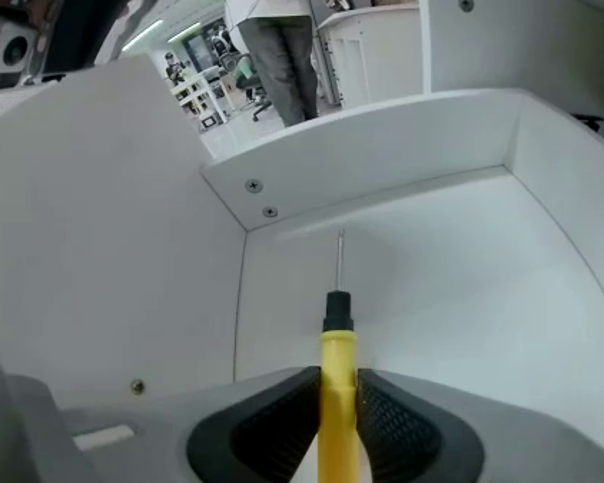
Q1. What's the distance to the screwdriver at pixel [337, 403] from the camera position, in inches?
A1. Depth: 3.6 inches.

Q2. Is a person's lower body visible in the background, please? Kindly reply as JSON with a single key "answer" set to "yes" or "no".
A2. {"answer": "yes"}

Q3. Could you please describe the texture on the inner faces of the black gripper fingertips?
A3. They have a fine, bumpy textured surface.

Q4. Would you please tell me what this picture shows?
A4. A gripper with black fingertips holds a yellow-handled tool with a thin metal shaft over a white, walled surface, with a person standing in a bright room behind.

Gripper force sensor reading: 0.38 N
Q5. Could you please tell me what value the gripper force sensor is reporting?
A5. 0.38 N

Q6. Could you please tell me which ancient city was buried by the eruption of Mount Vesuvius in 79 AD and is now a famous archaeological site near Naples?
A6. Pompeii

